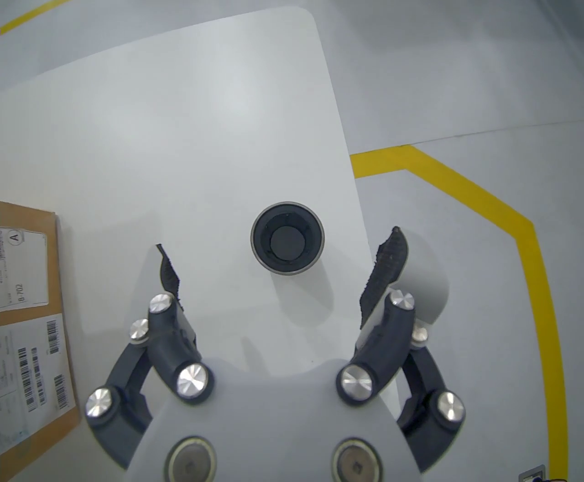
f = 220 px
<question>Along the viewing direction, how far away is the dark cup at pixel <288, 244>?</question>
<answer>approximately 21.6 cm</answer>
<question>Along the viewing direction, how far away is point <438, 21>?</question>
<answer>approximately 90.9 cm</answer>
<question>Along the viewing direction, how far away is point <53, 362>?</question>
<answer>approximately 19.3 cm</answer>
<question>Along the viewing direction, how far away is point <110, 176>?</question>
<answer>approximately 23.5 cm</answer>
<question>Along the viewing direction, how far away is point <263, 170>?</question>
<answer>approximately 22.6 cm</answer>
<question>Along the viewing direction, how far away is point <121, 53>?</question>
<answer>approximately 25.4 cm</answer>
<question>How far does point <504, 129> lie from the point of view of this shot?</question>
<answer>approximately 81.9 cm</answer>
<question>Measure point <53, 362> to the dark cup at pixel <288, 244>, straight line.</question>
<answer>approximately 25.8 cm</answer>
